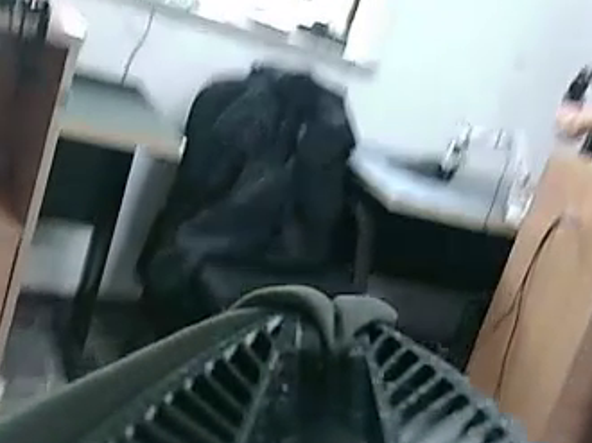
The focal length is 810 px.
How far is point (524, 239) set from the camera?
1883mm

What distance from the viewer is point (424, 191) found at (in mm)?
2031

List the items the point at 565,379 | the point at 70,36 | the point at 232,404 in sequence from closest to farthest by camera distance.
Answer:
1. the point at 232,404
2. the point at 70,36
3. the point at 565,379

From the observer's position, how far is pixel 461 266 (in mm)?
2262

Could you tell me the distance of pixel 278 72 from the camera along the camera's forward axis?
2.067 m

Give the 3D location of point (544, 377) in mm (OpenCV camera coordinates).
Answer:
(558, 352, 1783)

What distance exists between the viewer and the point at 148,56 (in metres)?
2.254

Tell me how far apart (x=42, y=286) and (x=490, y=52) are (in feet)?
4.829

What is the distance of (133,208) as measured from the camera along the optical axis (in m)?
2.245

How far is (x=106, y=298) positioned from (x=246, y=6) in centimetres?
90.6

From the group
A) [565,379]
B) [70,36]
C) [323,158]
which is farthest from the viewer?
[323,158]

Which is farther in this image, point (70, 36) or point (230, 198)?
point (230, 198)

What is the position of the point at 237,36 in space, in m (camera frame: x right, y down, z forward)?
(-0.162, -0.518, 2.286)

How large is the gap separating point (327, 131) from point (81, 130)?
0.626 m

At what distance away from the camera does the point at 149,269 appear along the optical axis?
6.774 ft

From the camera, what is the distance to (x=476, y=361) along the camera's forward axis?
6.604 feet

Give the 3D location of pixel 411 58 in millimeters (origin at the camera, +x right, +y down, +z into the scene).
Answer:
(349, -494, 2416)

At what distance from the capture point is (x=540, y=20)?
2.453 metres

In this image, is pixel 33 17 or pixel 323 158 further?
pixel 323 158

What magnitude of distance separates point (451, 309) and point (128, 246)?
949 mm

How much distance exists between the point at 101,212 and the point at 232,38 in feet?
2.217

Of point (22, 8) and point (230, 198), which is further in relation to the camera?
point (230, 198)

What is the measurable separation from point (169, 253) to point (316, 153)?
436 millimetres
